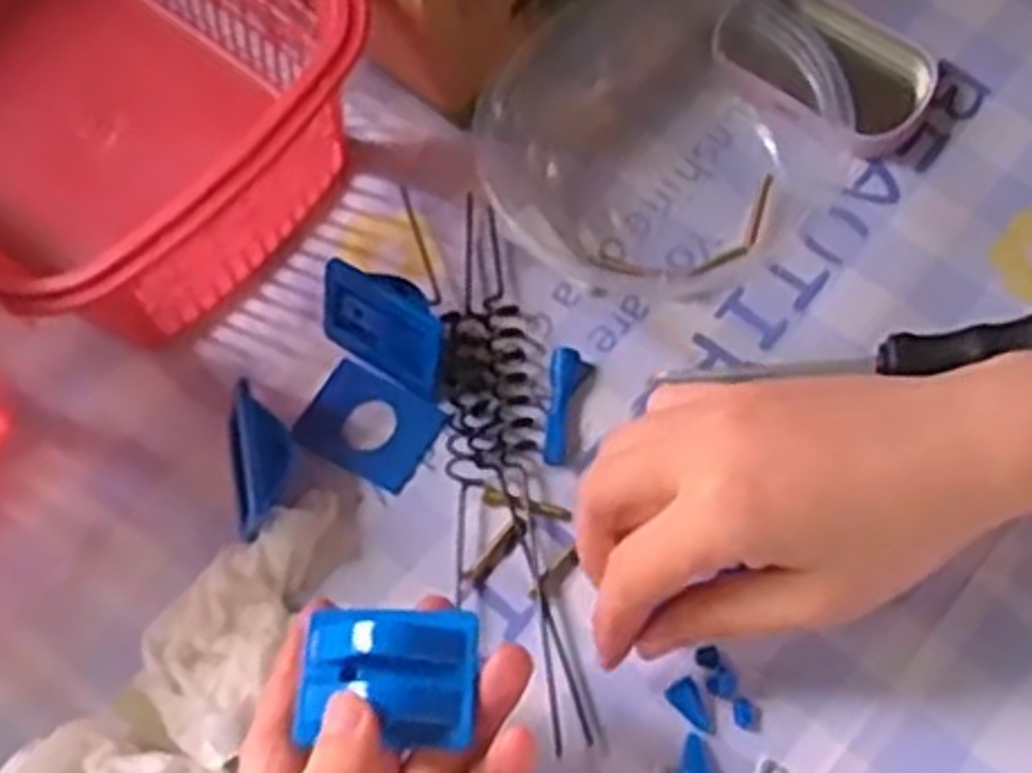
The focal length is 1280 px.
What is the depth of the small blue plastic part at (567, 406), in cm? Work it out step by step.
Edges: (576, 349), (547, 464)
Real size ≈ 3.8 cm
Apparent size = √((576 - 547)² + (464 - 349)²) = 119 px
Distance from the camera = focal length · real size / apparent size = 1280 · 3.8 / 119 = 40.9 cm
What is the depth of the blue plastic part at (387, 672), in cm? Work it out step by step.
Edges: (299, 677), (479, 677)
Real size ≈ 4.5 cm
Apparent size = 479 - 299 = 180 px
Distance from the camera = focal length · real size / apparent size = 1280 · 4.5 / 180 = 32.0 cm
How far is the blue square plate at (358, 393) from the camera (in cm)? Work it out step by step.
Edges: (314, 395), (424, 457)
Real size ≈ 4.1 cm
Apparent size = √((424 - 314)² + (457 - 395)²) = 126 px
Distance from the camera = focal length · real size / apparent size = 1280 · 4.1 / 126 = 41.7 cm
